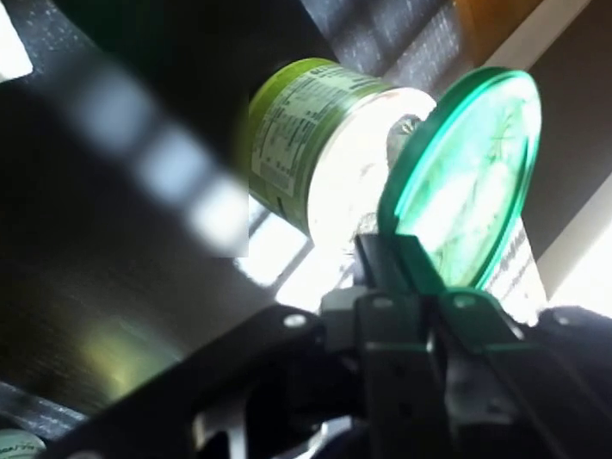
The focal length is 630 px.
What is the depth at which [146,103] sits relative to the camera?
27.3 cm

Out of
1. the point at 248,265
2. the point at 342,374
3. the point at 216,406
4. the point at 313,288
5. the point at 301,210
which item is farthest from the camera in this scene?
the point at 313,288

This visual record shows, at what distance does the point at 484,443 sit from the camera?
93 millimetres

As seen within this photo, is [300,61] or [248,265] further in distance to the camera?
[248,265]

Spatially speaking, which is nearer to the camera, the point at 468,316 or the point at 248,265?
the point at 468,316

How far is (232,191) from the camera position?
326 millimetres

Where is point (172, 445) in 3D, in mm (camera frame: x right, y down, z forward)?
(-19, 30, 89)

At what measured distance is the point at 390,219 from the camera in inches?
6.93

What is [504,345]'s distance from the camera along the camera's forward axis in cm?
10.7

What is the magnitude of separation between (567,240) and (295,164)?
114.6 centimetres

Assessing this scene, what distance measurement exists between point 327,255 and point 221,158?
11.5 centimetres

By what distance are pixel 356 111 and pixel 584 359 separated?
0.565 feet

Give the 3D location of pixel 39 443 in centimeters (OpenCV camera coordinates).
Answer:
(-12.8, 10.2, 30.2)

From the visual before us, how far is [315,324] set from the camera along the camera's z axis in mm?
120

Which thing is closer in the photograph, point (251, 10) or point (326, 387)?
point (326, 387)

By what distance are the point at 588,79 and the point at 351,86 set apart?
1389 millimetres

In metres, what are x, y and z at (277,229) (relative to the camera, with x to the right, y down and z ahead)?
(-0.016, 0.000, 0.360)

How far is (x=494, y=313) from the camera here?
126 millimetres

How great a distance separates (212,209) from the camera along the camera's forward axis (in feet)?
1.06

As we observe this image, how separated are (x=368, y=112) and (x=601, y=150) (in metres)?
1.25

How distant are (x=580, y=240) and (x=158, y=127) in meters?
1.17

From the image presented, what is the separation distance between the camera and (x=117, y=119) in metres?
0.27

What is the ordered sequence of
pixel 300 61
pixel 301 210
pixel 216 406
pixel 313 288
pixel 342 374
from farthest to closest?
pixel 313 288 → pixel 300 61 → pixel 301 210 → pixel 342 374 → pixel 216 406
